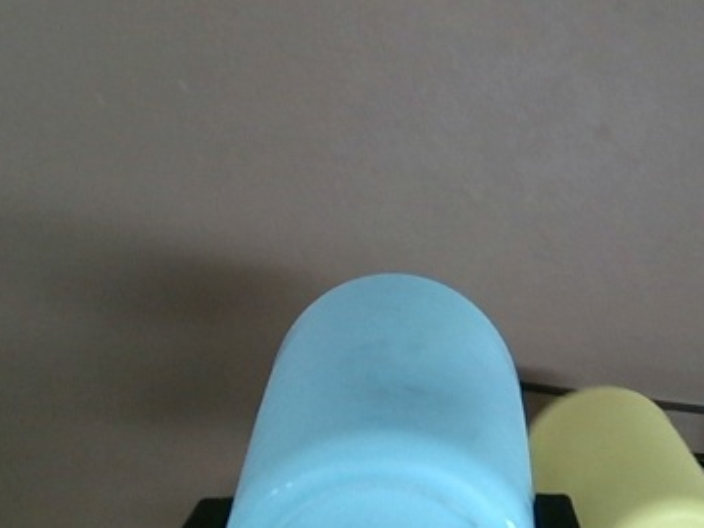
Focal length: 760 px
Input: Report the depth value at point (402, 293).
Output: 19.4 cm
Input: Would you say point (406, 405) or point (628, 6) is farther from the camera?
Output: point (628, 6)
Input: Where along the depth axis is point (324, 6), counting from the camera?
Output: 38.6 cm
